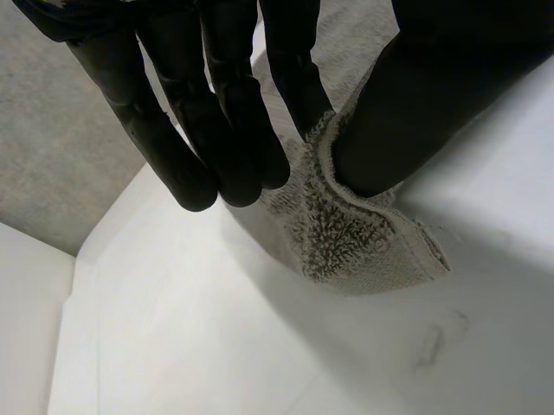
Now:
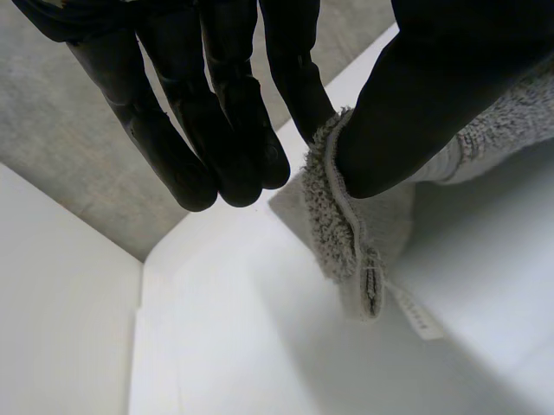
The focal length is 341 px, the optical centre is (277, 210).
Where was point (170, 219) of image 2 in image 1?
[100, 205]
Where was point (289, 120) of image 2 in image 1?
hidden
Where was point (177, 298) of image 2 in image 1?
[103, 277]
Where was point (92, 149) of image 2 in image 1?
out of view
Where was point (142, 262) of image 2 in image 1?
[74, 256]
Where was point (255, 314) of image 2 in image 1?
[174, 265]
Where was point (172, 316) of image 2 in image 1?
[97, 296]
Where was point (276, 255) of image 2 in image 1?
hidden
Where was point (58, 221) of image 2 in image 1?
out of view
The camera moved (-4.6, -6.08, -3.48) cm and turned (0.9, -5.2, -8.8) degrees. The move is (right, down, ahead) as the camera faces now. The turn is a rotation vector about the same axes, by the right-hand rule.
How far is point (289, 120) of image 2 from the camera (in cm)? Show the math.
Same point in image 1: hidden, so can't triangulate
Depth by eye ≈ 65.3 cm
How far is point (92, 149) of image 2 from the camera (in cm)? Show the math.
Same point in image 1: out of view, so can't triangulate
Depth by eye ≈ 56.9 cm
